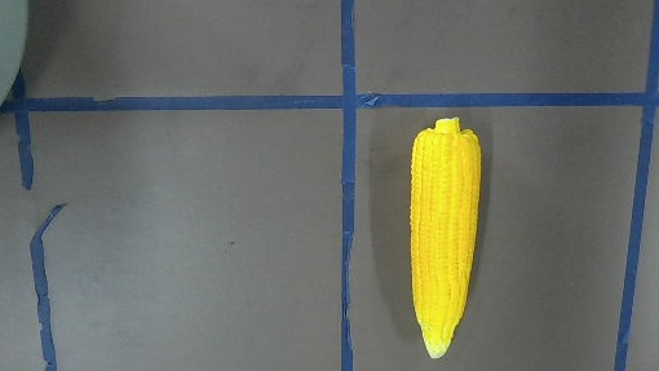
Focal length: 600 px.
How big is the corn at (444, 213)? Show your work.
Physical size ~ 18.4 cm
Edges: (441, 356), (447, 119)
Size in pixels = sqrt((447 - 441)**2 + (356 - 119)**2) = 237 px
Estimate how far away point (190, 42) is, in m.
0.437
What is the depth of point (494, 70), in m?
0.454
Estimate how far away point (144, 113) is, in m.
0.447
